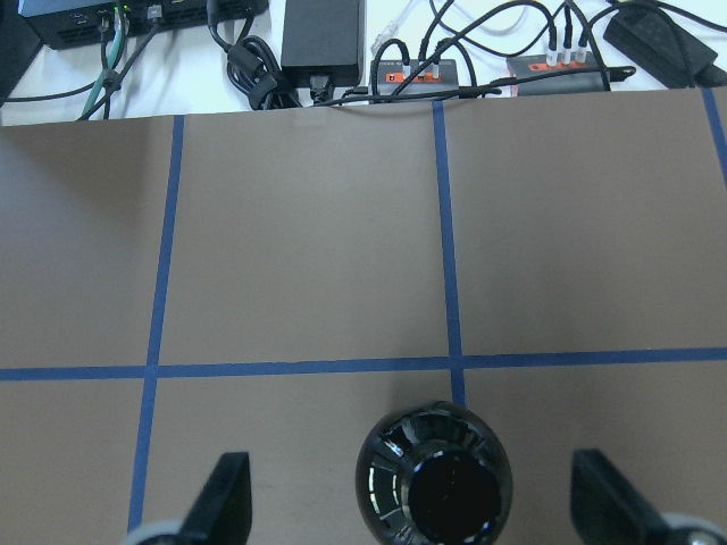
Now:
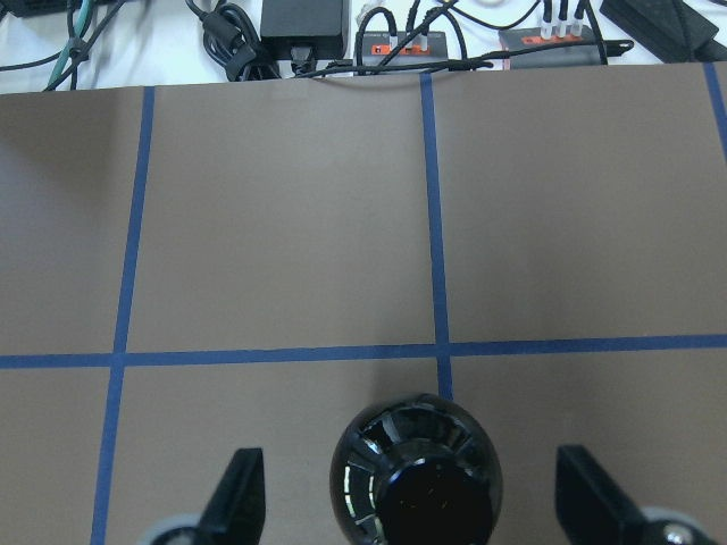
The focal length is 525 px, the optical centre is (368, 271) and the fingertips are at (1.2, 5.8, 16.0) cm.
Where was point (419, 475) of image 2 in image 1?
[439, 466]
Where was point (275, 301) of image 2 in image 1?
[297, 316]
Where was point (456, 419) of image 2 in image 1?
[470, 424]
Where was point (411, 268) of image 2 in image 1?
[426, 285]
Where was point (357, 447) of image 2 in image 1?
[379, 450]
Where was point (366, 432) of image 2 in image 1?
[387, 435]
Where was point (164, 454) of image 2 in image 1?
[194, 461]
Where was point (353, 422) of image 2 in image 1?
[375, 428]
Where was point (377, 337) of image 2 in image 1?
[394, 350]
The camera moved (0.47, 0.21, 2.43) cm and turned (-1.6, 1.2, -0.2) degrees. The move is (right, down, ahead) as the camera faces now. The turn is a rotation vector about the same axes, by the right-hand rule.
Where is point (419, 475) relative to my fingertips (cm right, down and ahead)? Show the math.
Same point in image 1: (439, 466)
Lens distortion: small
Without the rotation = (439, 466) rotated by (1.6, -1.2, 0.2) degrees = (427, 449)
Parallax in y = 449 - 475 = -26 px
Pixels from centre = 449 - 271 = 178 px
Depth = (focal length * move down - pixels from centre * move ahead) / parallax = (525 * 0.21 - 178 * 2.43) / (-26) = (110.25 - 432.54) / (-26) = -322.29 / (-26) = 12.4 cm
Right of the camera = (x - centre x) * depth / focal length = (419 - 368) * 12.4 / 525 = 1.2 cm
Down from the camera = (y - centre y) * depth / focal length = (475 - 271) * 12.4 / 525 = 4.8 cm
From the fingertips = (right, down, depth) - fingertips = (1.2, 4.8, 12.4) - (1.2, 5.8, 16.0) = (0.0, -1.0, -3.6) cm
Would closing now pinch that exact spot? maybe
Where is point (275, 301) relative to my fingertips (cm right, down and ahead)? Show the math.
Same point in image 1: (297, 316)
Lens distortion: small
Without the rotation = (297, 316) rotated by (1.6, -1.2, 0.2) degrees = (286, 301)
Parallax in x = 286 - 275 = 11 px
Pixels from centre = 286 - 368 = -82 px
Depth = (focal length * move right - pixels from centre * move ahead) / parallax = (525 * 0.47 - (-82) * 2.43) / 11 = (246.75 - (-199.26)) / 11 = 446.01 / 11 = 40.5 cm
Right of the camera = (x - centre x) * depth / focal length = (275 - 368) * 40.5 / 525 = -7.2 cm
Down from the camera = (y - centre y) * depth / focal length = (301 - 271) * 40.5 / 525 = 2.3 cm
From the fingertips = (right, down, depth) - fingertips = (-7.2, 2.3, 40.5) - (1.2, 5.8, 16.0) = (-8.4, -3.5, 24.5) cm
Would closing now pinch that exact spot? no
